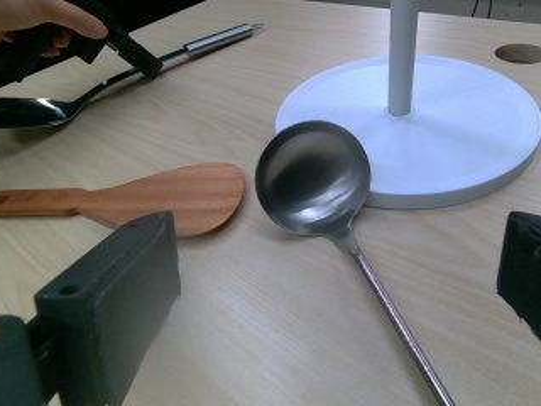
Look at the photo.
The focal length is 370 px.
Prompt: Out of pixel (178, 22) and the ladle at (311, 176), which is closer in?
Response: The ladle at (311, 176).

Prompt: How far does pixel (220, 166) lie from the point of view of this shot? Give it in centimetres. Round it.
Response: 28 cm.

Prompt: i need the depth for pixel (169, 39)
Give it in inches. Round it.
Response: 22 in.

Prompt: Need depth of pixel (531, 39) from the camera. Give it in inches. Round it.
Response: 14 in.

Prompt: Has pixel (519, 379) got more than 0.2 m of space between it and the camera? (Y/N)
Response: N.

